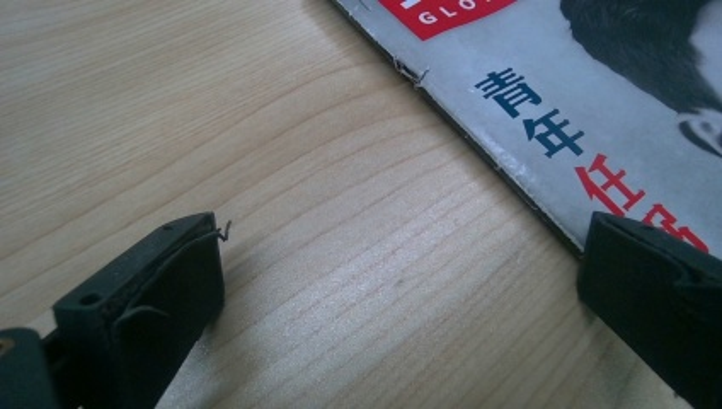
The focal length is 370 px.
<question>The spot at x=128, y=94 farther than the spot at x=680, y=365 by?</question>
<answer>6.2 cm behind.</answer>
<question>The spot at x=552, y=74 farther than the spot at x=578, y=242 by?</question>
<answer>2.4 cm behind.</answer>
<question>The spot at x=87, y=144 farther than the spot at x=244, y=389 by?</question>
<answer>2.9 cm behind.</answer>
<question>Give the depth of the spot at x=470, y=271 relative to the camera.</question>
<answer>I'd estimate 9.9 cm.</answer>
